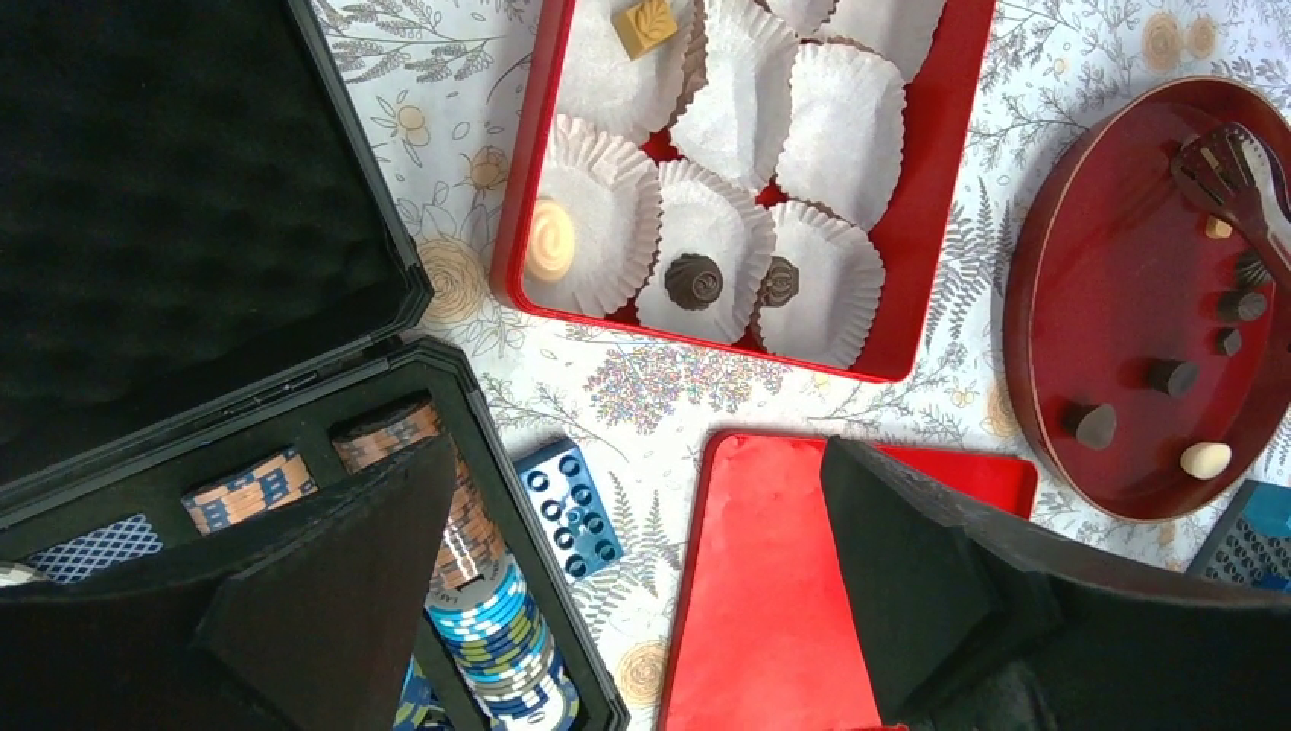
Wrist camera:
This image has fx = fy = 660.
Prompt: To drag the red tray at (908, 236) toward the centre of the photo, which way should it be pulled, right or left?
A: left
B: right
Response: A

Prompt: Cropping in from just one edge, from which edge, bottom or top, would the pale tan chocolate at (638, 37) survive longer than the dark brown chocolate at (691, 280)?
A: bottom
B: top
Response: A

